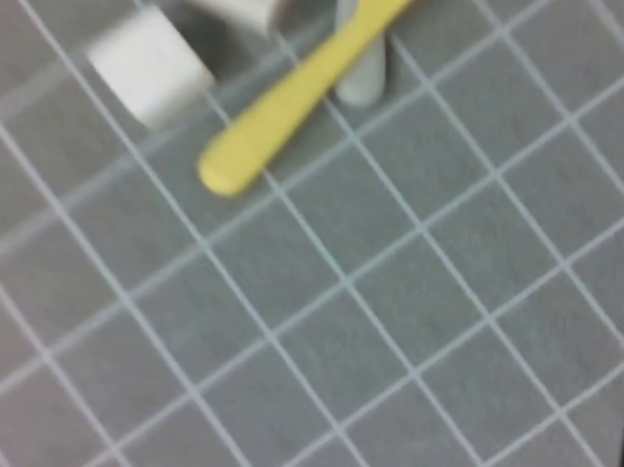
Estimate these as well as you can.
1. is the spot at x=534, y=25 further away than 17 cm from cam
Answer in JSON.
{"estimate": true}
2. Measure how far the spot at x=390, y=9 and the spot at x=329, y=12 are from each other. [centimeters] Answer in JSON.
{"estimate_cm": 3}
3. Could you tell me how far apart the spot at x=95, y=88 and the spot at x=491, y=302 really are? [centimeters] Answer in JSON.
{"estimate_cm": 19}
